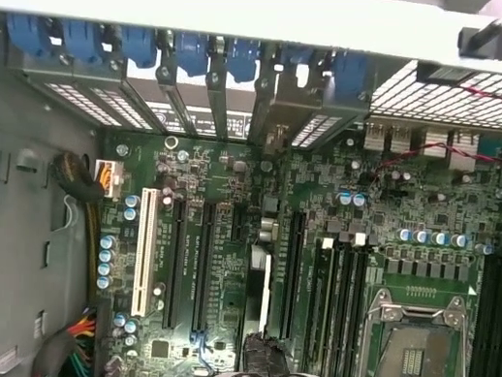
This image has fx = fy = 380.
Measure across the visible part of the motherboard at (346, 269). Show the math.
Real span ≈ 27.2 cm
Endpoints: (99, 260), (483, 274)
Span in pixels = √((483 − 99)² + (274 − 260)²) = 384 px
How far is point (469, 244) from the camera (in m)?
0.27
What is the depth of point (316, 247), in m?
0.27
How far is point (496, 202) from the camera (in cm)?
27.3
